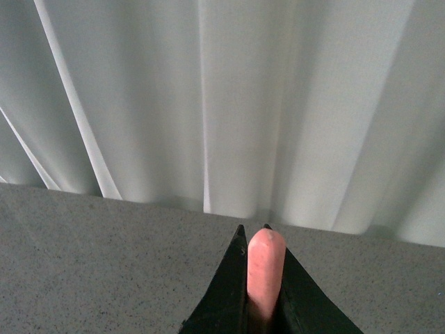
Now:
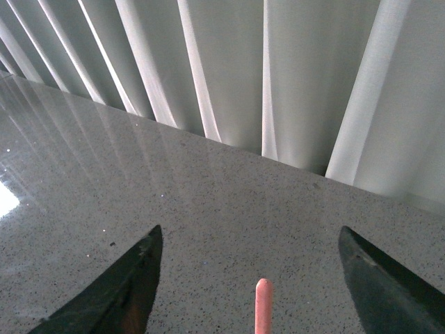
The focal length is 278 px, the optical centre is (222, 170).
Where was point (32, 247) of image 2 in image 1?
out of view
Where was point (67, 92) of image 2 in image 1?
out of view
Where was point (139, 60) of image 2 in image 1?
out of view
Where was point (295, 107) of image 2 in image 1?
[47, 143]
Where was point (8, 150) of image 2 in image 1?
out of view
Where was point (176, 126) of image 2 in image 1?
out of view
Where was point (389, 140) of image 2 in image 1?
[121, 161]
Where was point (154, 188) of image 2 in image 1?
out of view
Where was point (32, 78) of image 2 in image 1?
out of view
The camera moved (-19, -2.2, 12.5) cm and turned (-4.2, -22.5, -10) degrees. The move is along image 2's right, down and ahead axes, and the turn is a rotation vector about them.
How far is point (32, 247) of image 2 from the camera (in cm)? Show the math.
In image 1: out of view, so can't triangulate
Depth by eye ≈ 43.8 cm
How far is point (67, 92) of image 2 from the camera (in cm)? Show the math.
In image 1: out of view, so can't triangulate
Depth by eye ≈ 89.1 cm
